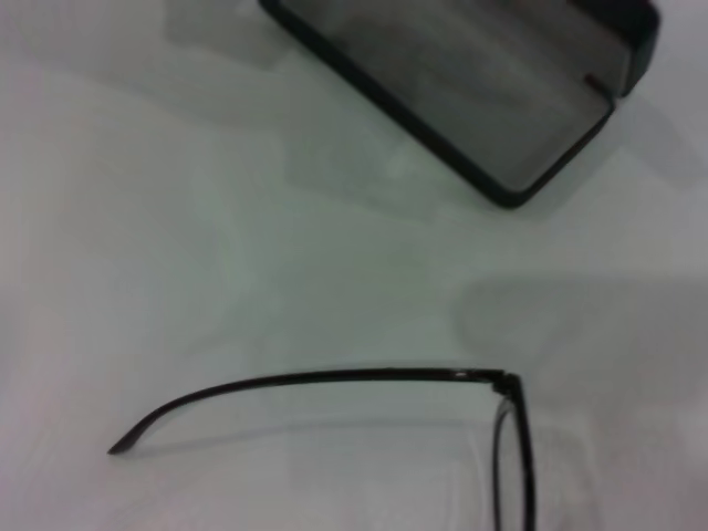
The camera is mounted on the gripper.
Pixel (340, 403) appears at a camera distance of 303 millimeters.
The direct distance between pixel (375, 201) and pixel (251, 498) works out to 150 millimeters.
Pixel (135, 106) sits 348 millimeters from the camera.
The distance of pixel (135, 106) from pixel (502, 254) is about 202 millimeters.
